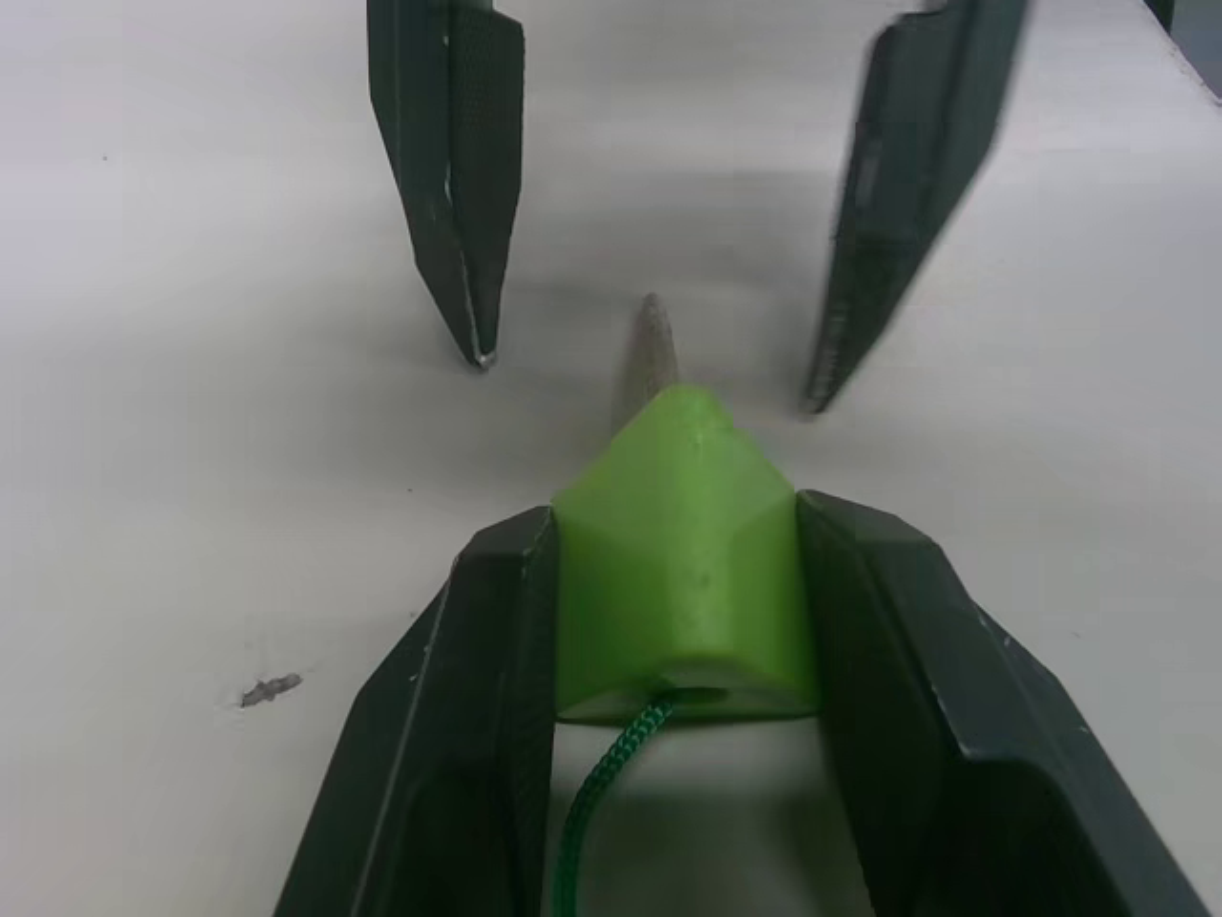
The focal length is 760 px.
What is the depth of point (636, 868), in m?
0.082
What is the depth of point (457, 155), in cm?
10.2
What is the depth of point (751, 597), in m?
0.078
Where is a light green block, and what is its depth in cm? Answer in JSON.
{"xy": [678, 564], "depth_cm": 7.7}
